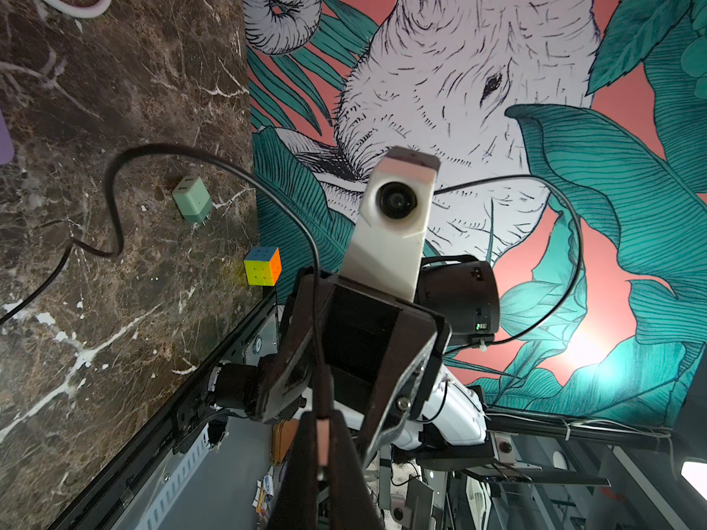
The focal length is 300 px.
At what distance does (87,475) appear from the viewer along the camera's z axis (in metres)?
0.256

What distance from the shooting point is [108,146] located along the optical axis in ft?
0.866

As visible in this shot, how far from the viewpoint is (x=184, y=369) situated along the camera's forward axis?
0.396 m

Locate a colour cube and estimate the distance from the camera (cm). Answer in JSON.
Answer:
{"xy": [263, 266], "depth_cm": 57.0}

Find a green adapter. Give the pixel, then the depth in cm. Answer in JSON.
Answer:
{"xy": [193, 200], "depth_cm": 36.3}

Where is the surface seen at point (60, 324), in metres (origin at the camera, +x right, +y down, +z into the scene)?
(-0.246, 0.047, 0.226)

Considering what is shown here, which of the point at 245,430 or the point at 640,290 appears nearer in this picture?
the point at 245,430

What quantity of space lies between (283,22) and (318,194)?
0.345m

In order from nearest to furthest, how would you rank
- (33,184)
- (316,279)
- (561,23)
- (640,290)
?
(316,279) < (33,184) < (561,23) < (640,290)

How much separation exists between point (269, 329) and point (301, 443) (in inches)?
26.43

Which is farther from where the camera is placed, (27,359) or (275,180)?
(275,180)

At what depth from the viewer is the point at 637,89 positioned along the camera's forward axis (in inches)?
23.16

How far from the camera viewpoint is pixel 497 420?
30.68 inches

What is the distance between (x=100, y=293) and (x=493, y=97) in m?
0.706

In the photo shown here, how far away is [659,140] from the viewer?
1.985 feet

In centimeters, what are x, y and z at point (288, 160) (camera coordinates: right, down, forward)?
(-15.4, -22.9, 67.6)

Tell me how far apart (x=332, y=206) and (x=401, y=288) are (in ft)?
1.729

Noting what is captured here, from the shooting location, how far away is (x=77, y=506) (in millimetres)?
248

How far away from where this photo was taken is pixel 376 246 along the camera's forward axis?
183mm

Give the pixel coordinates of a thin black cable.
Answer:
(112, 202)
